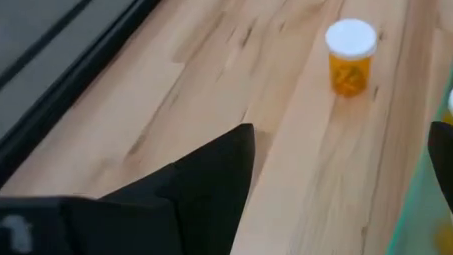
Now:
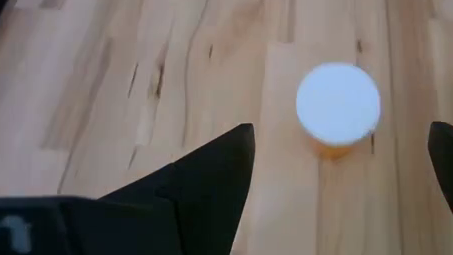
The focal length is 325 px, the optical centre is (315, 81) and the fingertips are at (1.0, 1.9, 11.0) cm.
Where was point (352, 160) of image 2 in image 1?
[358, 100]
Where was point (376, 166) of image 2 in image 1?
[374, 108]
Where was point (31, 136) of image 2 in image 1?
[166, 55]
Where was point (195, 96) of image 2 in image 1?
[266, 49]
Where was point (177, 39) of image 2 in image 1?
[263, 16]
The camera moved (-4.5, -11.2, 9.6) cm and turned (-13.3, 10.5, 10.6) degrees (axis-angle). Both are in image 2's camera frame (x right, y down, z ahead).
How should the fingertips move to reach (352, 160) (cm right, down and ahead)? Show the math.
Same point in image 1: (358, 100)
Lens distortion: small
Without the rotation = (358, 100) rotated by (13.3, -10.5, -10.6) degrees = (294, 22)
Parallax in y = 22 - 160 = -138 px
Pixels from centre = 22 - 81 = -59 px
Depth = (focal length * move down - pixels from centre * move ahead) / parallax = (325 * (-11.2) - (-59) * 9.6) / (-138) = (-3640 - (-566.4)) / (-138) = -3073.6 / (-138) = 22.3 cm
Right of the camera = (x - centre x) * depth / focal length = (352 - 315) * 22.3 / 325 = 2.5 cm
Down from the camera = (y - centre y) * depth / focal length = (160 - 81) * 22.3 / 325 = 5.4 cm
Offset = (right, down, depth) - fingertips = (2.5, 5.4, 22.3) - (1.0, 1.9, 11.0) = (1.5, 3.5, 11.3) cm
Between the fingers? no
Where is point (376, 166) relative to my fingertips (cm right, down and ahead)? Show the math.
Same point in image 1: (374, 108)
Lens distortion: small
Without the rotation = (374, 108) rotated by (13.3, -10.5, -10.6) degrees = (311, 27)
Parallax in y = 27 - 166 = -139 px
Pixels from centre = 27 - 81 = -54 px
Depth = (focal length * move down - pixels from centre * move ahead) / parallax = (325 * (-11.2) - (-54) * 9.6) / (-139) = (-3640 - (-518.4)) / (-139) = -3121.6 / (-139) = 22.5 cm
Right of the camera = (x - centre x) * depth / focal length = (376 - 315) * 22.5 / 325 = 4.2 cm
Down from the camera = (y - centre y) * depth / focal length = (166 - 81) * 22.5 / 325 = 5.9 cm
Offset = (right, down, depth) - fingertips = (4.2, 5.9, 22.5) - (1.0, 1.9, 11.0) = (3.2, 4.0, 11.5) cm
Between the fingers? no
